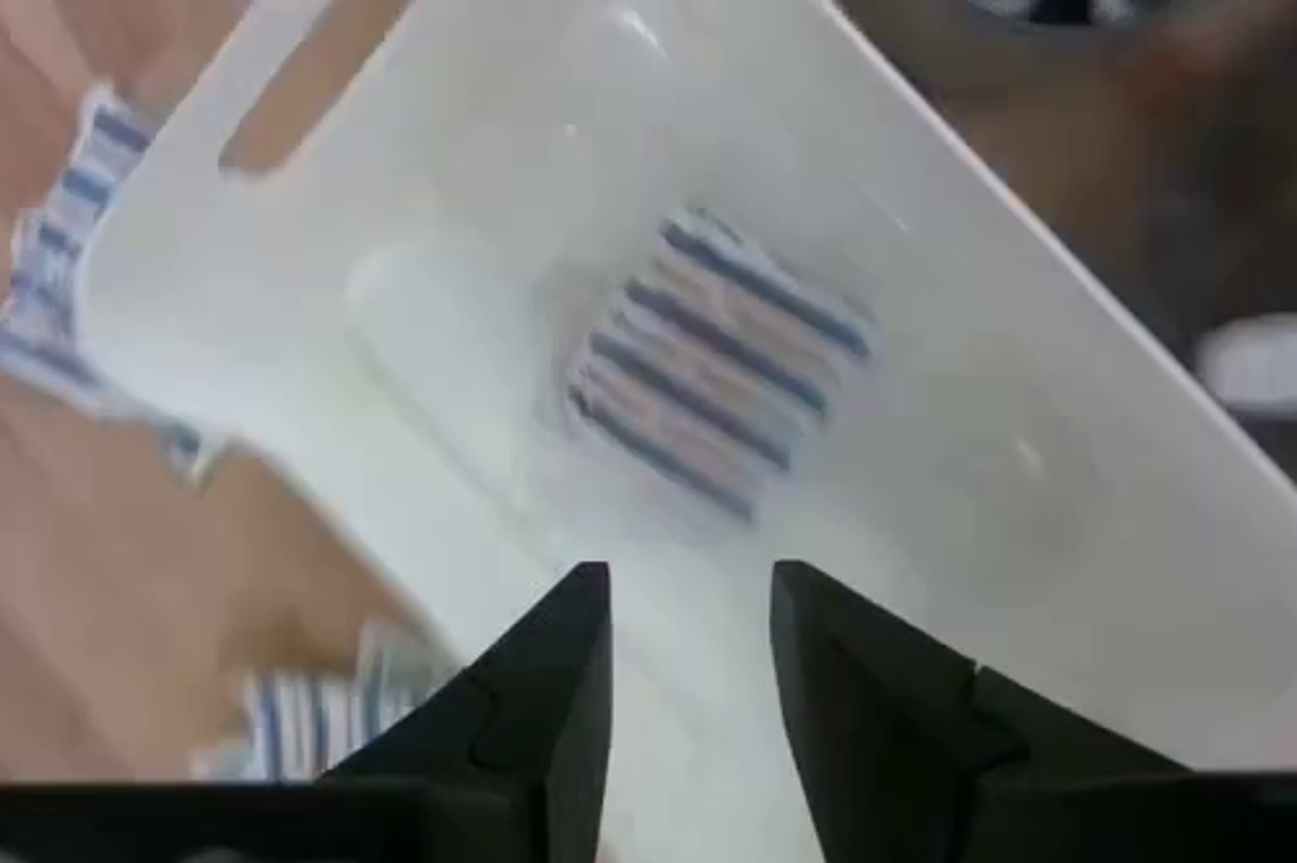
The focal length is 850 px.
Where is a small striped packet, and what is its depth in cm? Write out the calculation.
Position in the image: (723, 352)
Opposite edges: (647, 468), (783, 266)
Size in the image = √((783 − 647)² + (468 − 266)²) = 244 px
Physical size ≈ 6.1 cm
Depth = focal length × physical size ÷ size in the image = 850 × 6.1 ÷ 244 = 21.2 cm
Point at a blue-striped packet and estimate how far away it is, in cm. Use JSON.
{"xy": [29, 352], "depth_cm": 25.3}
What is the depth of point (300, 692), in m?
0.245
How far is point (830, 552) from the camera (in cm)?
21.1
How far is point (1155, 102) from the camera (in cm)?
18.0
